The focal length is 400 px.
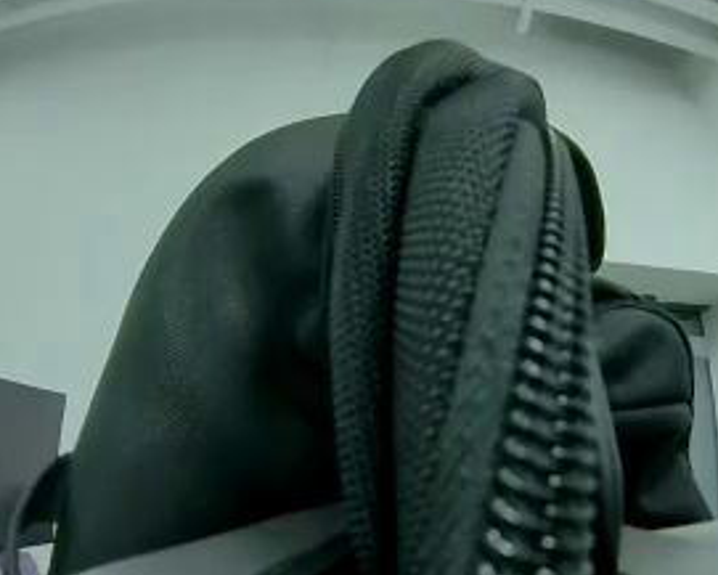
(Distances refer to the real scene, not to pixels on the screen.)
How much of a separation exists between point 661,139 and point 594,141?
1.171ft

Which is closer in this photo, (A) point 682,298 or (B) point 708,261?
(B) point 708,261

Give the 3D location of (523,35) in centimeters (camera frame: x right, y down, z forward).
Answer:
(72.0, -117.6, 156.7)

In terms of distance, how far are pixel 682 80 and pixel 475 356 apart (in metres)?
2.357

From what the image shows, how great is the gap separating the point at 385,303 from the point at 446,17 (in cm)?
202.0

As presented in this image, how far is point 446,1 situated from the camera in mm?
1669

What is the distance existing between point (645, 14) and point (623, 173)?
0.716 meters

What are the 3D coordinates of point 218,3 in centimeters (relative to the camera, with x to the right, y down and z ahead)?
(-72.7, -138.4, 173.0)

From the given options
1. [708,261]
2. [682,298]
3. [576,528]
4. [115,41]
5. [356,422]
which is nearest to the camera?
[576,528]

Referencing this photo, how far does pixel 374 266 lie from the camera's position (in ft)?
0.268

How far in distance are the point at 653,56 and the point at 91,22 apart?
2.951 metres

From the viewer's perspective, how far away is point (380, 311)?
0.080m

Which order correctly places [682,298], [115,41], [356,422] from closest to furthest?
1. [356,422]
2. [682,298]
3. [115,41]

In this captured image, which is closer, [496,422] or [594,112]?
[496,422]

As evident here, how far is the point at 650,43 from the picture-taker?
5.198 feet

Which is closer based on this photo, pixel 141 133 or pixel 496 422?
pixel 496 422

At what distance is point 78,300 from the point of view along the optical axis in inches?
46.48

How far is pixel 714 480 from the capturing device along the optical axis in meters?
1.118

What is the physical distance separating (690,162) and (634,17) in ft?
2.121

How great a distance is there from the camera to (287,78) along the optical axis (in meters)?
1.487

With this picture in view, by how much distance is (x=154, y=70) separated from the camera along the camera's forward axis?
1567mm

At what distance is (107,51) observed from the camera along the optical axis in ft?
5.446

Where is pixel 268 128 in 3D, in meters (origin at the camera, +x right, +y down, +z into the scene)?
(-0.330, -0.565, 1.387)
